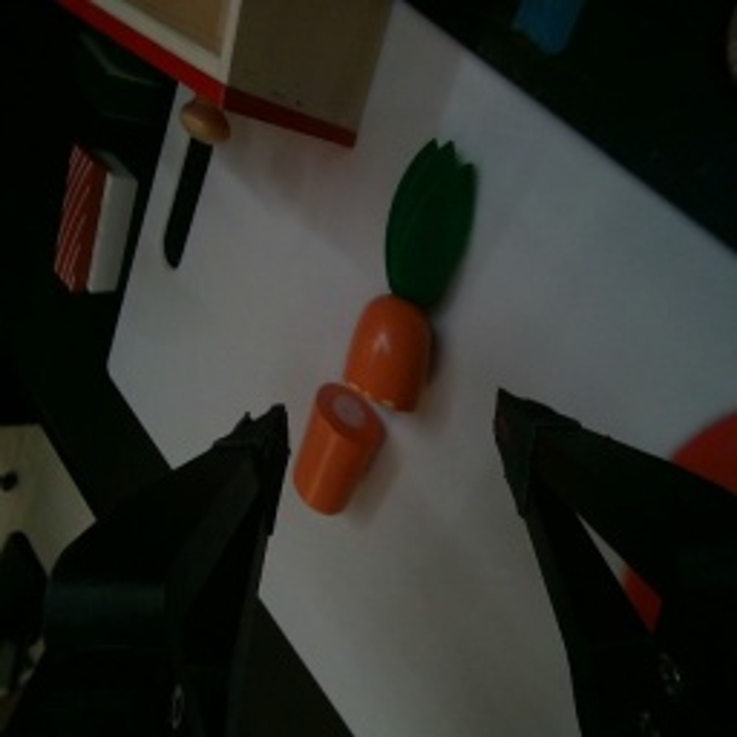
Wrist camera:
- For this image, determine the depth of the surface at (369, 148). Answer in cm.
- 23.2 centimetres
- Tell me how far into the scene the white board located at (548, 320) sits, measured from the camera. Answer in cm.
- 19.5 centimetres
